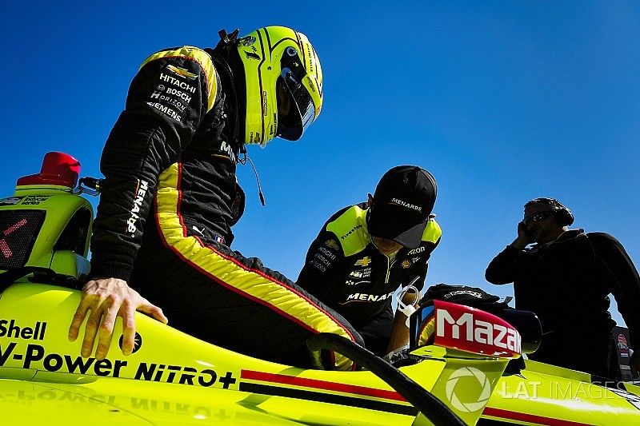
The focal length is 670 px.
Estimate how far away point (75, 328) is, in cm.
111.6
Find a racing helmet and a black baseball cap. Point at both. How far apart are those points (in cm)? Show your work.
Racing helmet: at (279, 84), depth: about 165.5 cm
Black baseball cap: at (402, 205), depth: about 194.7 cm
Gap across the image: about 44.8 cm
Depth gap = 194.7 - 165.5 = 29.2 cm
Total distance = sqrt(gap across the image^2 + depth gap^2) = sqrt(44.8^2 + 29.2^2) = 53.5 cm
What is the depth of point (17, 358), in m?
1.109
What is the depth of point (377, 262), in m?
2.046
